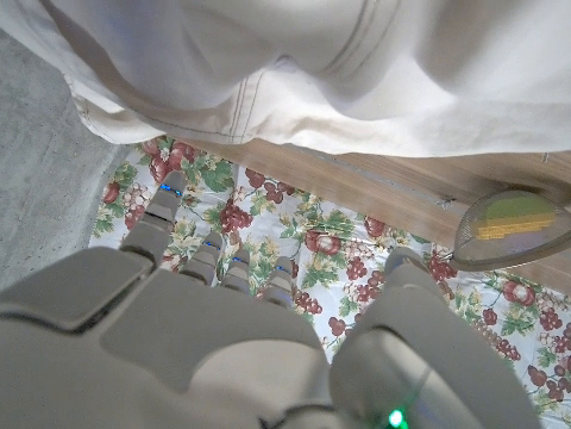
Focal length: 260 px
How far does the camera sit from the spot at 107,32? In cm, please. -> 10.7 cm
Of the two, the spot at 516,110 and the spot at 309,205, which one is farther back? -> the spot at 309,205
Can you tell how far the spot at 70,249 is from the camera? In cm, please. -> 57.8 cm
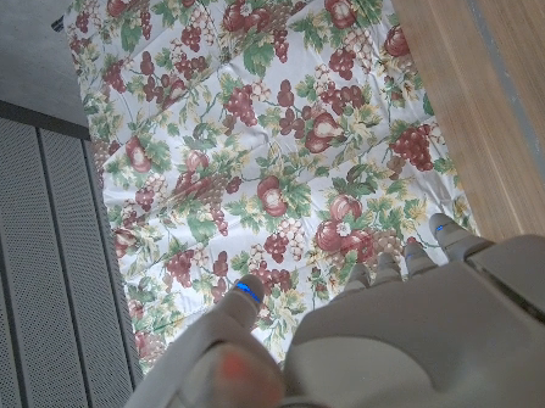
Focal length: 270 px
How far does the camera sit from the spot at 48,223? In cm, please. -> 137.7 cm
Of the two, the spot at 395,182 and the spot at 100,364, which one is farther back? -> the spot at 100,364
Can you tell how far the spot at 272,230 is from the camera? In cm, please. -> 62.7 cm
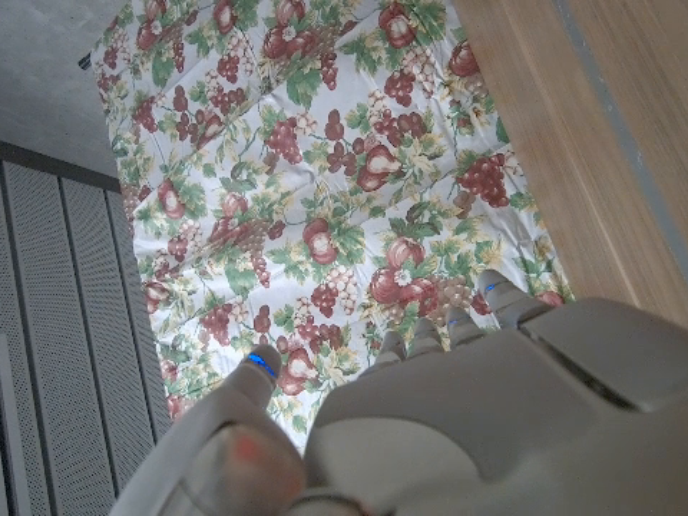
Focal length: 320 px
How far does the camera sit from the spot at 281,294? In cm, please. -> 66.7 cm
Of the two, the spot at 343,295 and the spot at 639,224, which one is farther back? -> the spot at 343,295
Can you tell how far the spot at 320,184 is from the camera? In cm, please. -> 67.8 cm
